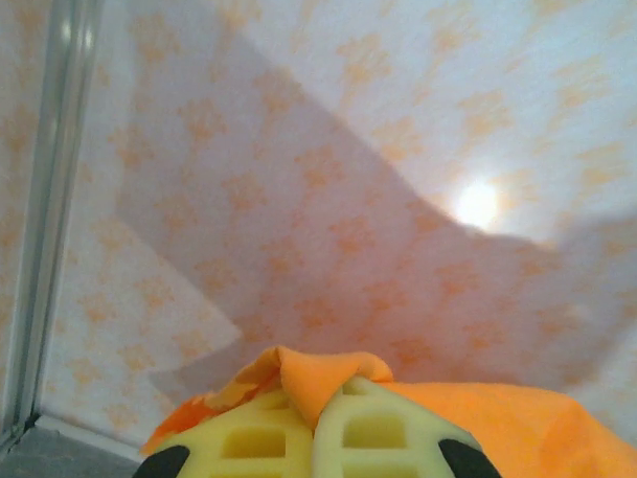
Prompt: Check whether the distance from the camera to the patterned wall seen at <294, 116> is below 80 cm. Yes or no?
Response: Yes.

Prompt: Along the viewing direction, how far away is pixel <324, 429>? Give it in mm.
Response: Somewhere near 66 mm.

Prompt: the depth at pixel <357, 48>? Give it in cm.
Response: 42.9 cm from the camera.

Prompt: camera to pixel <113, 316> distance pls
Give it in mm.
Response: 574 mm from the camera.

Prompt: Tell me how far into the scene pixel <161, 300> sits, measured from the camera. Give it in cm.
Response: Roughly 55.9 cm.

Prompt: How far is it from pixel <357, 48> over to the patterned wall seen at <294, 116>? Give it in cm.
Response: Best guess: 9.6 cm.

